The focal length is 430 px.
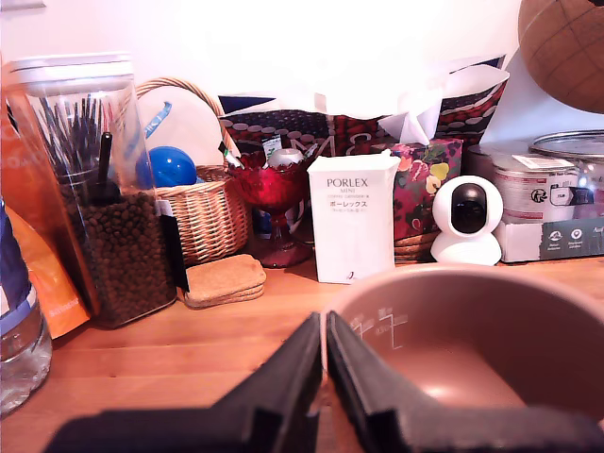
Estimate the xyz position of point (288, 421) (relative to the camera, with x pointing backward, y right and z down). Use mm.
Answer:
(-78, -3, 36)

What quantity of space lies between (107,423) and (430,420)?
0.042m

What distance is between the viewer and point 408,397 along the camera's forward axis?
0.081 m

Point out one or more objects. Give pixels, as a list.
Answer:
- wicker basket [208, 213]
- white PORLEX box [352, 227]
- open inner pot [557, 311]

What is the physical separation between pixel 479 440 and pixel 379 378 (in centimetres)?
3.8

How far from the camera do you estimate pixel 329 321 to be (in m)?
0.122

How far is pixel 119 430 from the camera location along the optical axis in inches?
2.19

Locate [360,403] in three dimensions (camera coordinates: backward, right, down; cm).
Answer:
(-8.0, 1.0, 3.4)

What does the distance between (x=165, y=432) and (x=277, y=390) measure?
0.034 m

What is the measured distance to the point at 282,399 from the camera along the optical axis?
8.2 centimetres

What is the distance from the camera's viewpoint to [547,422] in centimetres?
5.4

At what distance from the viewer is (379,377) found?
89 mm

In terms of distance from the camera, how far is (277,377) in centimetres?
9.0

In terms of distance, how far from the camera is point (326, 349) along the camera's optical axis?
113mm
